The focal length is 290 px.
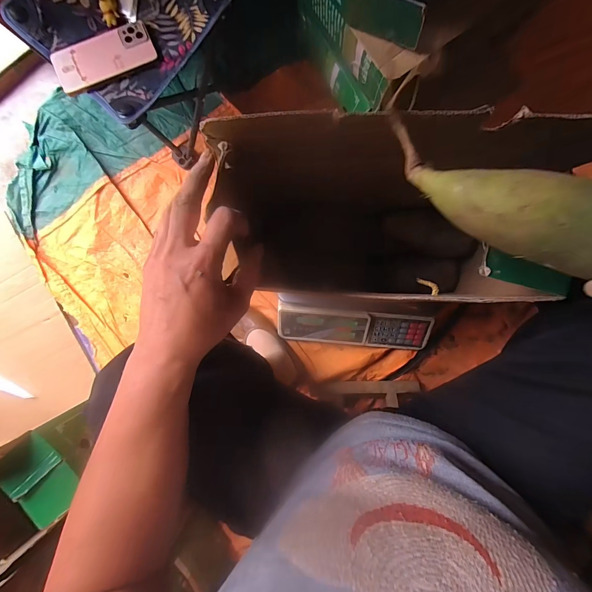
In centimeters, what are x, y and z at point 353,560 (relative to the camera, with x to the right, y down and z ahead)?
(3.7, 17.0, 19.0)

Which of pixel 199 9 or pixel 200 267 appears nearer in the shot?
pixel 200 267

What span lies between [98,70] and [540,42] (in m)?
0.906

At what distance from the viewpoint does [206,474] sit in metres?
0.450

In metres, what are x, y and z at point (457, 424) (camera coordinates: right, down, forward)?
(0.222, 0.176, 0.404)

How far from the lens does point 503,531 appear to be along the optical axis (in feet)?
0.656

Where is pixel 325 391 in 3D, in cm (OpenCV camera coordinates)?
(6.9, 21.9, 67.8)

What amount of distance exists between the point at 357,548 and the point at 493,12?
71.0 cm

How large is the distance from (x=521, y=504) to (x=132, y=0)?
2.883ft

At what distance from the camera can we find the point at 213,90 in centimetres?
65.6

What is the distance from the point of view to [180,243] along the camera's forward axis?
210 millimetres

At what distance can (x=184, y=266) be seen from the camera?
20.3cm

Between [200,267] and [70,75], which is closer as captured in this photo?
[200,267]

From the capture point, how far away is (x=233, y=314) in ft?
0.780

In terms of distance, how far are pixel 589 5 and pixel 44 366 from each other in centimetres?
148.8

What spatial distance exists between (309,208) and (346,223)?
0.063 metres

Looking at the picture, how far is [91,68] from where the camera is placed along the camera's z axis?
488mm

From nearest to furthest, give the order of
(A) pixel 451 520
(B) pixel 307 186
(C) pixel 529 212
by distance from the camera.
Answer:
1. (C) pixel 529 212
2. (A) pixel 451 520
3. (B) pixel 307 186

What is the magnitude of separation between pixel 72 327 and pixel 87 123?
0.486 m

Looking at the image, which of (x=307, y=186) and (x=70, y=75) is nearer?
(x=307, y=186)

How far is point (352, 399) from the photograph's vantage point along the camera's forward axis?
693 mm

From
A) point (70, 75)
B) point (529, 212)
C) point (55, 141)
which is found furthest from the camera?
point (55, 141)

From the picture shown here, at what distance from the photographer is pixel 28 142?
70.8 centimetres
